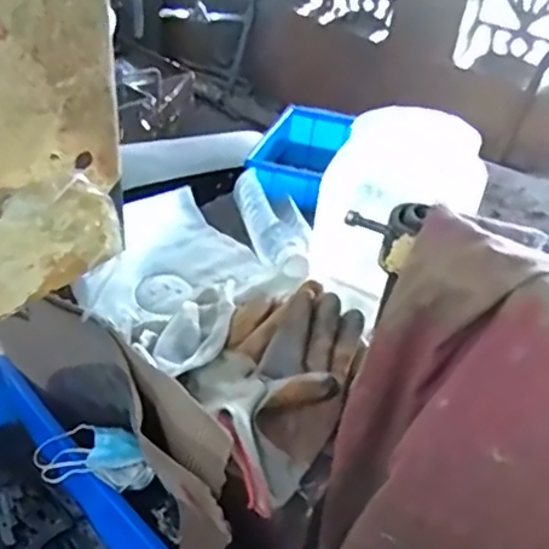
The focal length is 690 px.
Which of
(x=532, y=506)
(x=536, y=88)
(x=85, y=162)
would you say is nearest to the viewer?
(x=532, y=506)

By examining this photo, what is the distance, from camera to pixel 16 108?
0.419 metres

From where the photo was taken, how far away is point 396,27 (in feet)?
8.636

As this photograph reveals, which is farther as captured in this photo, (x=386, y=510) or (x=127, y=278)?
(x=127, y=278)

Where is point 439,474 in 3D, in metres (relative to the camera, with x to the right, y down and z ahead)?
(0.101, 0.128, 0.457)

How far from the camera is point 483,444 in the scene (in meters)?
0.451

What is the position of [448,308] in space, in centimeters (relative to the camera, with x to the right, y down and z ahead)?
(10.9, 2.4, 47.7)

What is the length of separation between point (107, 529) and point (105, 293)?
24.3cm

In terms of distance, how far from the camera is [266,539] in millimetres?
597

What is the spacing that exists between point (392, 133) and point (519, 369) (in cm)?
35.5

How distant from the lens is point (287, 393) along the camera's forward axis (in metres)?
0.567

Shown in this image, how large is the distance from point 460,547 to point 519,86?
2.197 meters

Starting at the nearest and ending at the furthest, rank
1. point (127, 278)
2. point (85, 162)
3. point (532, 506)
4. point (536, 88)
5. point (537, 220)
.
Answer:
point (532, 506) → point (85, 162) → point (127, 278) → point (537, 220) → point (536, 88)

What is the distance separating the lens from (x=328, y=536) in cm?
57.0

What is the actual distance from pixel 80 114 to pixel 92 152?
0.034 meters

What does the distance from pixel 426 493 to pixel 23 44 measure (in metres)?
0.378

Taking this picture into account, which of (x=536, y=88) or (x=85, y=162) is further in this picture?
(x=536, y=88)

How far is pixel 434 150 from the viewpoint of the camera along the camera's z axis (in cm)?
74.2

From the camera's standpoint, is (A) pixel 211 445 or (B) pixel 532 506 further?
(A) pixel 211 445

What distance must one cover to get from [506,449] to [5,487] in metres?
0.577

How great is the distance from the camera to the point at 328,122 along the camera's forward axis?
1074mm

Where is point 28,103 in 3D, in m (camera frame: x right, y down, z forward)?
(-0.158, -0.110, 0.423)

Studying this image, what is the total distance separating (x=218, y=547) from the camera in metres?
0.599
